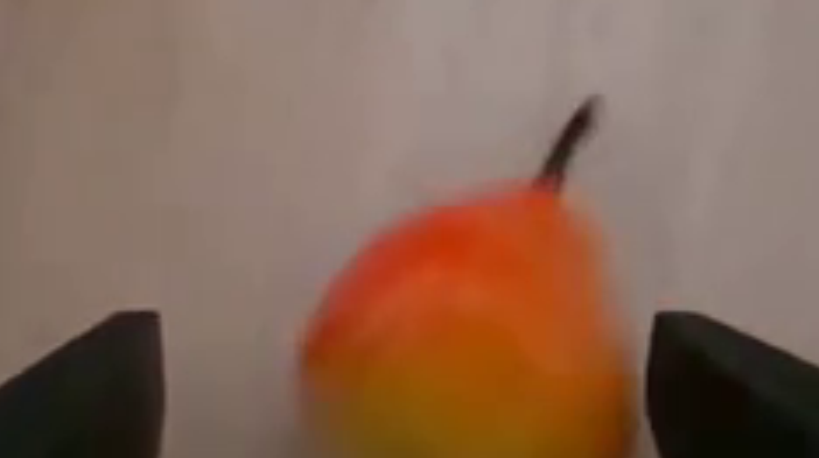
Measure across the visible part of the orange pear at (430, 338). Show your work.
Real size ≈ 2.8 cm
Edges: (302, 355), (611, 315)
Apparent size = sqrt((611 - 302)^2 + (355 - 315)^2) = 312 px
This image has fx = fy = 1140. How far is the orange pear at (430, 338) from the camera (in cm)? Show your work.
Depth = focal length * real size / apparent size = 1140 * 2.8 / 312 = 10.2 cm
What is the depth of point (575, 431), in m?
0.097
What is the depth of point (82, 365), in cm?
9.1
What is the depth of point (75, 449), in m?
0.079
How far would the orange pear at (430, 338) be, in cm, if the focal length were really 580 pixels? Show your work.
Depth = focal length * real size / apparent size = 580 * 2.8 / 312 = 5.2 cm
